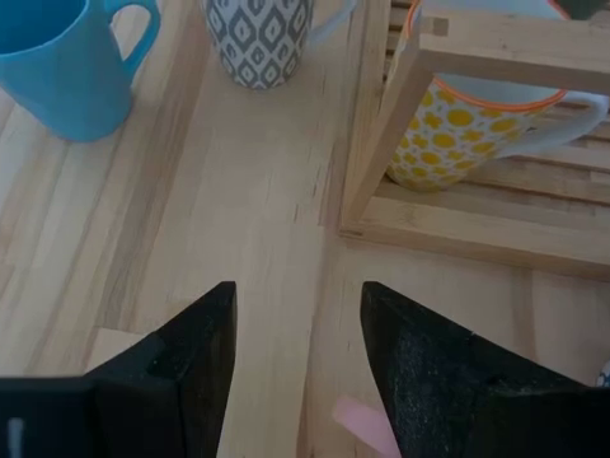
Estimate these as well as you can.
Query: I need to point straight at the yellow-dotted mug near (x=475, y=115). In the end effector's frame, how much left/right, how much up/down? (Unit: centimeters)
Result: 9 centimeters right / 4 centimeters up
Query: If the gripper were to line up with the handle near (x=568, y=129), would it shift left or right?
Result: Right
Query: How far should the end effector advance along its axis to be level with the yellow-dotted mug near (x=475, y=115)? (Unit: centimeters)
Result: Roughly 10 centimeters
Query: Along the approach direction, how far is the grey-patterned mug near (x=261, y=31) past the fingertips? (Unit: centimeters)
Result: Roughly 20 centimeters
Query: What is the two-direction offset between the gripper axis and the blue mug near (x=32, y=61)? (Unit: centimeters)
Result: 14 centimeters left / 7 centimeters up
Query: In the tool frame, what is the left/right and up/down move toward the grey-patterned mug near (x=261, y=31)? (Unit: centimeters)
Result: 2 centimeters left / 9 centimeters up
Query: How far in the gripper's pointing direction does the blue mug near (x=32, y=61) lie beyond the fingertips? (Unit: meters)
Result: Roughly 0.15 meters
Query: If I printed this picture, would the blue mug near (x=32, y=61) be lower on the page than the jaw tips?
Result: No
